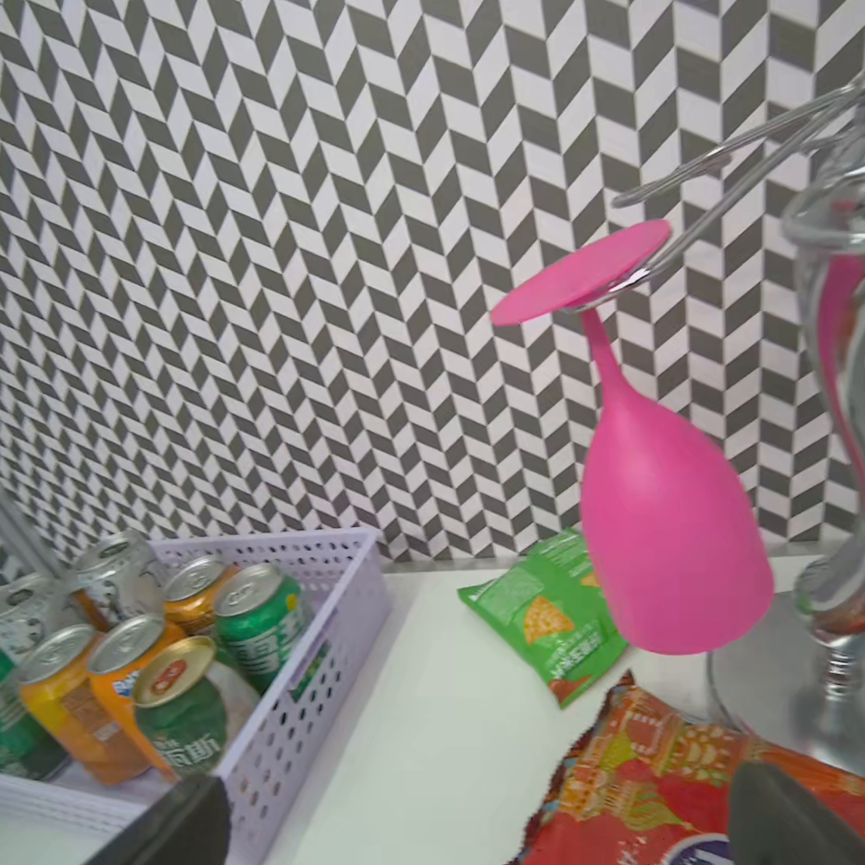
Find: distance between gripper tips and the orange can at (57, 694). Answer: Roughly 39.4 centimeters
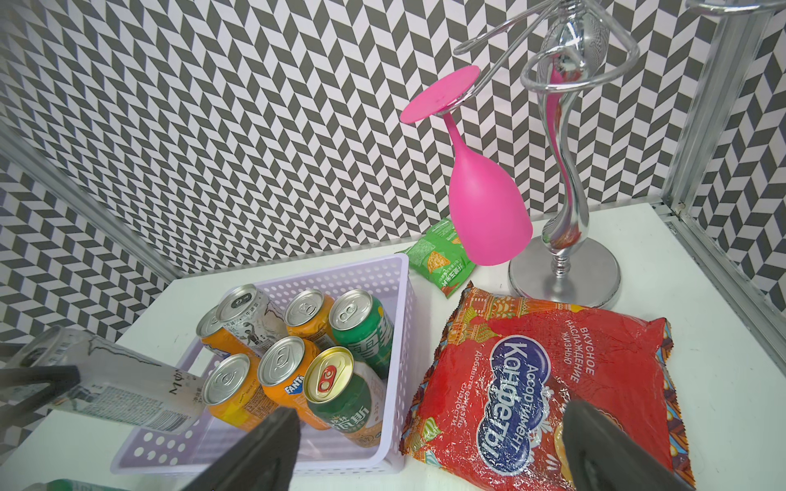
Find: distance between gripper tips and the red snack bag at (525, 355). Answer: Roughly 23.8 centimeters
